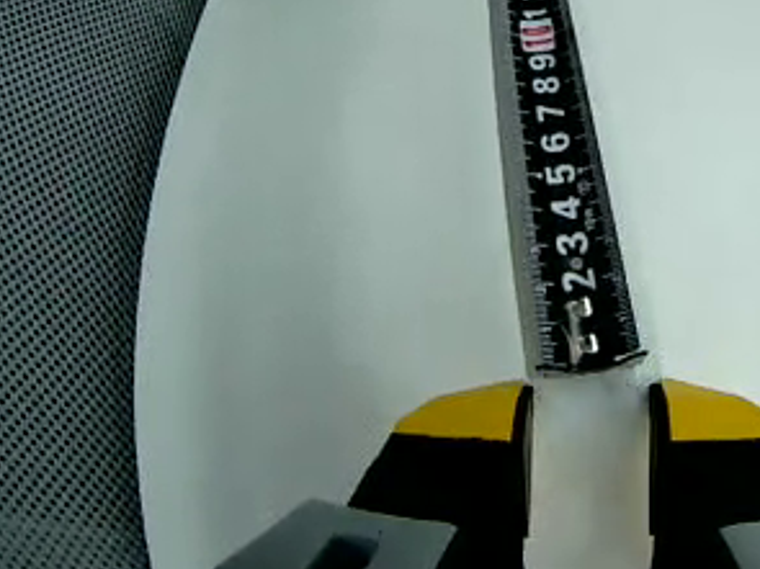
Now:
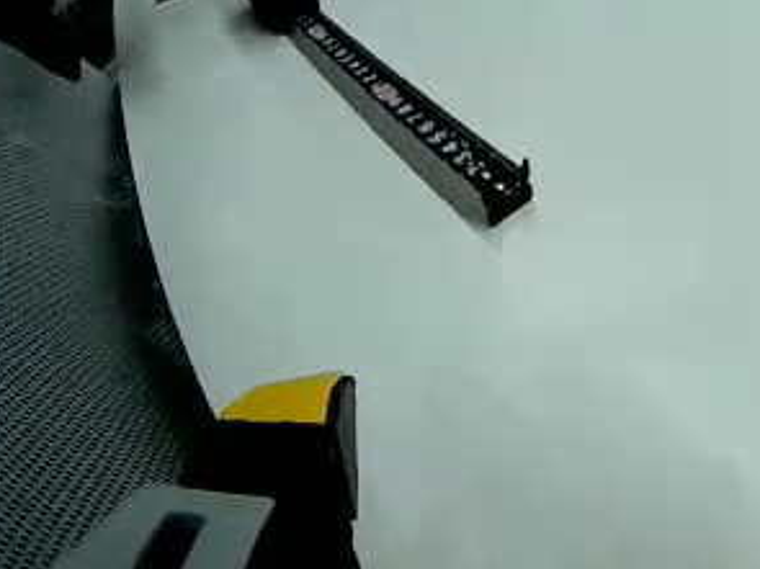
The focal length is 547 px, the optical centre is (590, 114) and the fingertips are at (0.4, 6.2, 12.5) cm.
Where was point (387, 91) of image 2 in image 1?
[539, 29]
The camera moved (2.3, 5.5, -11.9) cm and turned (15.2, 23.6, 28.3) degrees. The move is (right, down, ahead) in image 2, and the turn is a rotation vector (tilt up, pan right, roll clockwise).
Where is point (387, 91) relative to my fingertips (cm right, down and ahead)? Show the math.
Match in image 1: (539, 29)
Lens distortion: small
Without the rotation = (539, 29) rotated by (-15.2, -23.6, -28.3) degrees = (293, 270)
Parallax in y = 270 − 91 = 179 px
Pixels from centre = 270 − 114 = 156 px
Depth = (focal length × move down − pixels from centre × move ahead) ÷ parallax = (547 × 5.5 − 156 × (-11.9)) ÷ 179 = (3008.5 − (-1856.4)) ÷ 179 = 4864.9 ÷ 179 = 27.2 cm
Right of the camera ≈ -10.6 cm
Down from the camera ≈ -1.2 cm
Offset = (right, down, depth) − fingertips = (-10.6, -1.2, 27.2) − (0.4, 6.2, 12.5) = (-11.0, -7.4, 14.7) cm
Between the fingers? no
